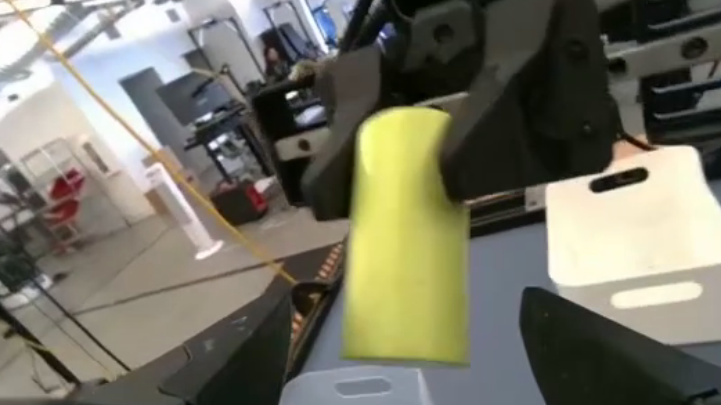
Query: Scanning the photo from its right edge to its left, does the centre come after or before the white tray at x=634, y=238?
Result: after
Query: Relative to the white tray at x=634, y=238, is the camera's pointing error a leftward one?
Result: yes
